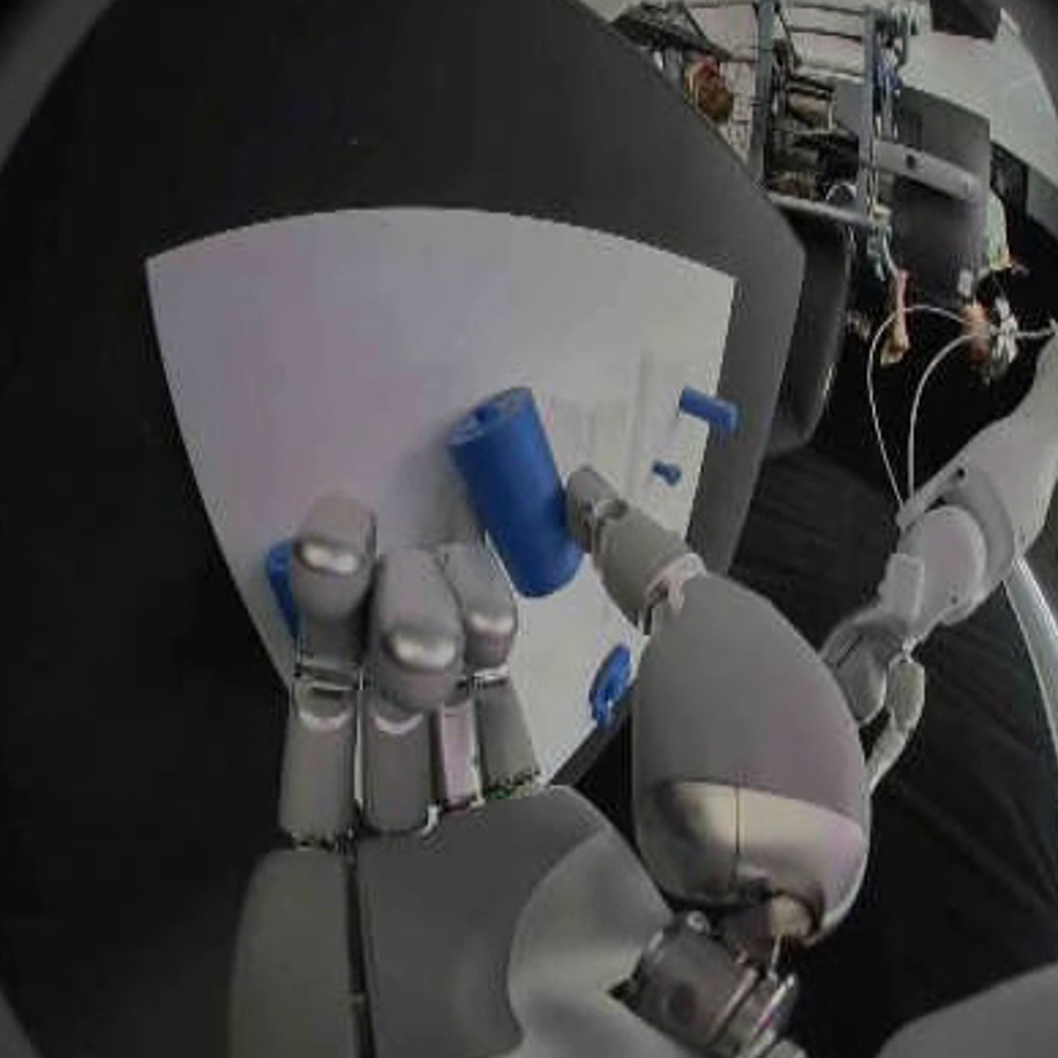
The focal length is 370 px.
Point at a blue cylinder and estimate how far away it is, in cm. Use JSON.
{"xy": [500, 451], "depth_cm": 12.3}
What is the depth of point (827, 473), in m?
2.108
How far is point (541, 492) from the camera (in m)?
0.138
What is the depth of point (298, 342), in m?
0.082
